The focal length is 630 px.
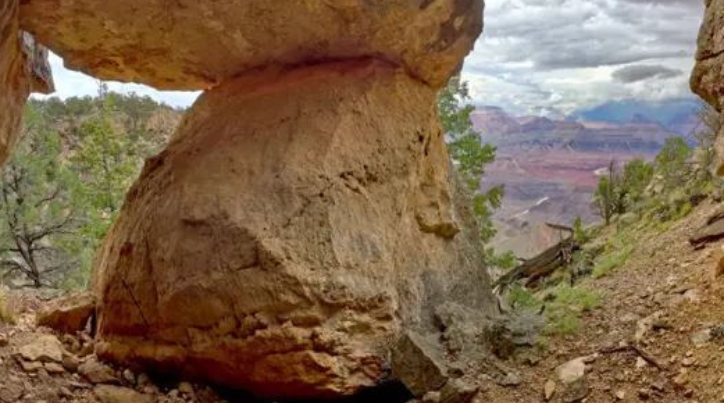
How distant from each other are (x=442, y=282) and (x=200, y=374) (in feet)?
7.12

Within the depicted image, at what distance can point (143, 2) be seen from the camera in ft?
16.1

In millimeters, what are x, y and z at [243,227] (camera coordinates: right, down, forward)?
(-898, 195, 4832)

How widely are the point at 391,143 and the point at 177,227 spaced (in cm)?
192

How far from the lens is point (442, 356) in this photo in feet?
15.3

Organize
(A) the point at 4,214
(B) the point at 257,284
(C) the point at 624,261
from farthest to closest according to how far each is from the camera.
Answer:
(A) the point at 4,214, (C) the point at 624,261, (B) the point at 257,284

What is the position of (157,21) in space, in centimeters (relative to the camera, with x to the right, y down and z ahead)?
(-166, -147, 515)

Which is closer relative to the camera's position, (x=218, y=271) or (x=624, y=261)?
(x=218, y=271)

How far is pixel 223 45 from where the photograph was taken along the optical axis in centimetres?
549

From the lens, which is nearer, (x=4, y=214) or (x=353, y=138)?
(x=353, y=138)

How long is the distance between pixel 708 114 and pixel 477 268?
17.2 feet

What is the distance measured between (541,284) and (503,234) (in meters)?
4.40

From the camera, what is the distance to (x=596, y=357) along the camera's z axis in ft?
14.2

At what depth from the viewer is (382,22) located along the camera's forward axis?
5.26 m

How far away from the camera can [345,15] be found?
5.16 meters

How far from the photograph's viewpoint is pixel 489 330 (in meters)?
4.94

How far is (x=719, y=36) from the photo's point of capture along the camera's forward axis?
465 cm

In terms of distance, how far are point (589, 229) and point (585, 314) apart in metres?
5.78

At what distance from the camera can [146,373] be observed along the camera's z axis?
5237 mm

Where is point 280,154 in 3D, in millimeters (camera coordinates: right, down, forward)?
(-671, -382, 5187)

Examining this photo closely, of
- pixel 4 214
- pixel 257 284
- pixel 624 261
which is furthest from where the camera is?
pixel 4 214

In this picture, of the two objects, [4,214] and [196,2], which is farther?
[4,214]

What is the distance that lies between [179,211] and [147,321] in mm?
947
